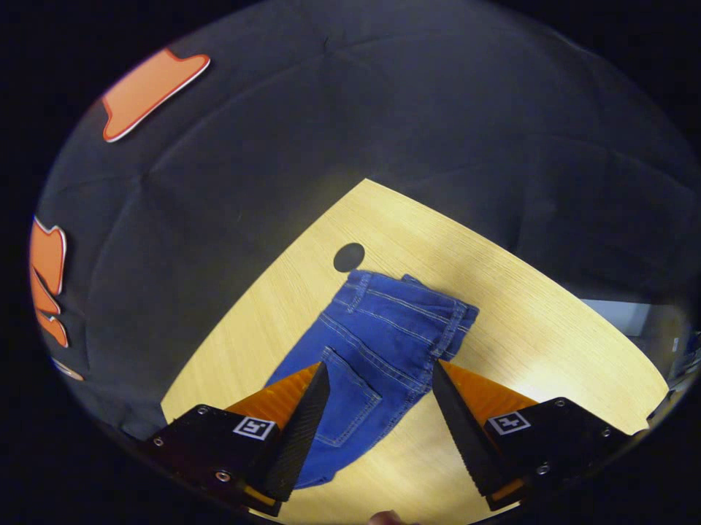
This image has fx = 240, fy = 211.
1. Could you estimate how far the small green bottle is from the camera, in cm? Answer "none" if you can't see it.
none
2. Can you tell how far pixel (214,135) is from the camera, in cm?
22.6 cm.
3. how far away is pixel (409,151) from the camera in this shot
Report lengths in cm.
34.7 cm.
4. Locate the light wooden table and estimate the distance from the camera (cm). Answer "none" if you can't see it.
(546,328), 14.3 cm
